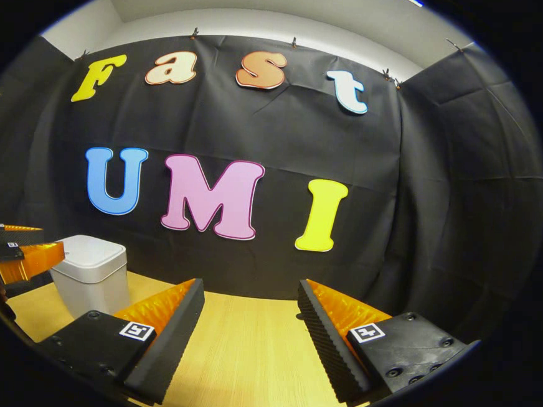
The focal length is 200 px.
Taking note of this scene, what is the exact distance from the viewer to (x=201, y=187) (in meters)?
0.656

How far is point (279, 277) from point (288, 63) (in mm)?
1019

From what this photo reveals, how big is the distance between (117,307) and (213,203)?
50.9cm

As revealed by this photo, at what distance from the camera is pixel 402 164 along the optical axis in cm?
69.4

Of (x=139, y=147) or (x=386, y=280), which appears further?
(x=386, y=280)

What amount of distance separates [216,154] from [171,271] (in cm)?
57.9

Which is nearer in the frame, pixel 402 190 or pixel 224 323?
pixel 224 323

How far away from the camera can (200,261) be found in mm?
722

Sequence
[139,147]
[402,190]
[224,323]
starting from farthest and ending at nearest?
[402,190] → [139,147] → [224,323]

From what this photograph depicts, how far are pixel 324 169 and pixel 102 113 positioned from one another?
97.6 centimetres

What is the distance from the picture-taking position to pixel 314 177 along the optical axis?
693mm

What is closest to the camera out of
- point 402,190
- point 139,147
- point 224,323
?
point 224,323

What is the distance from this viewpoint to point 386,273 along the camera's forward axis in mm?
719

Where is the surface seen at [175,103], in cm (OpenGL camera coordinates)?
(-36.2, 44.8, -62.3)

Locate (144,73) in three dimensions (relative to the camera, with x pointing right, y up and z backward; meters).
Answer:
(-0.543, 0.676, -0.570)

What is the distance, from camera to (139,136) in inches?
24.28

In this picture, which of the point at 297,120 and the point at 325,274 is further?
the point at 325,274

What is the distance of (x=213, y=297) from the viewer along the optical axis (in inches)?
28.64

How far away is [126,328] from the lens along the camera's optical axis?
0.053m

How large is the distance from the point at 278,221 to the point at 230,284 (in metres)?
0.369

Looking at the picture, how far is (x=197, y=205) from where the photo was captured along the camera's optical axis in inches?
26.18

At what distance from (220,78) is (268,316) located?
1073mm

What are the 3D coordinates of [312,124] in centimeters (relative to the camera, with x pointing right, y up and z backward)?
(16.0, 32.9, -67.5)
